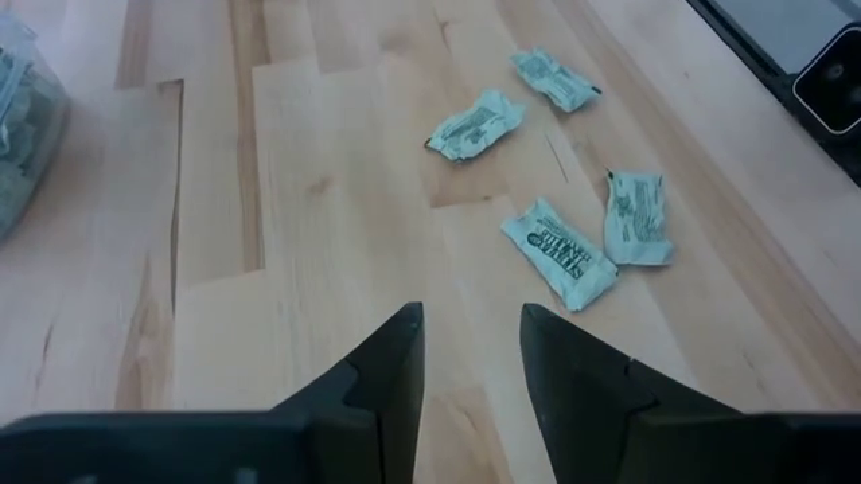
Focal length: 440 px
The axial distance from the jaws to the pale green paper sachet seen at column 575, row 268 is 10 cm.
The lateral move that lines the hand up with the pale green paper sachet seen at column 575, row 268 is 6 cm right.
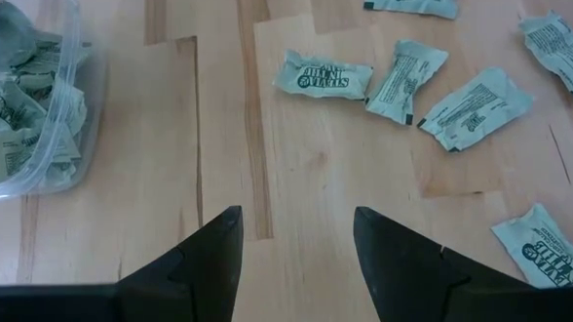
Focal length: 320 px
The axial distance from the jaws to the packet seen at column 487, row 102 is 9 cm.
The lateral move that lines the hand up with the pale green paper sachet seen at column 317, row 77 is 2 cm right.
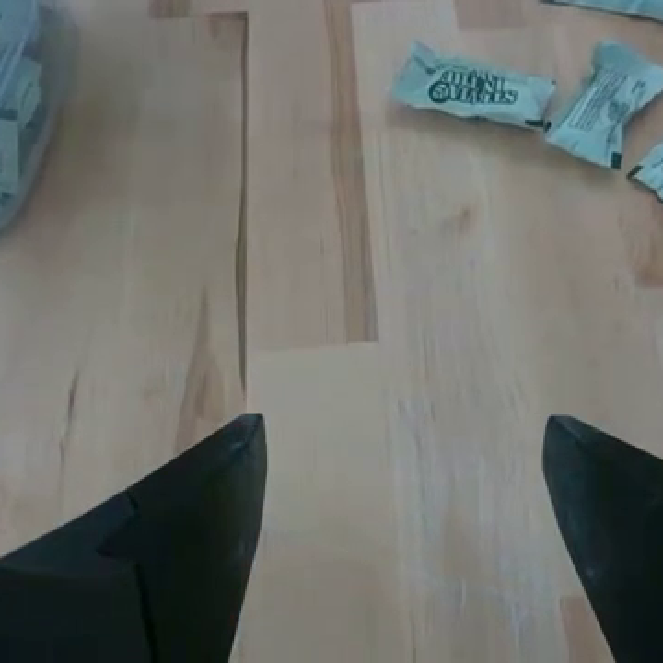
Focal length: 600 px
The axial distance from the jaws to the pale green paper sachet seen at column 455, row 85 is 15 cm.
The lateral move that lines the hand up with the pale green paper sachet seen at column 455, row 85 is 3 cm right.
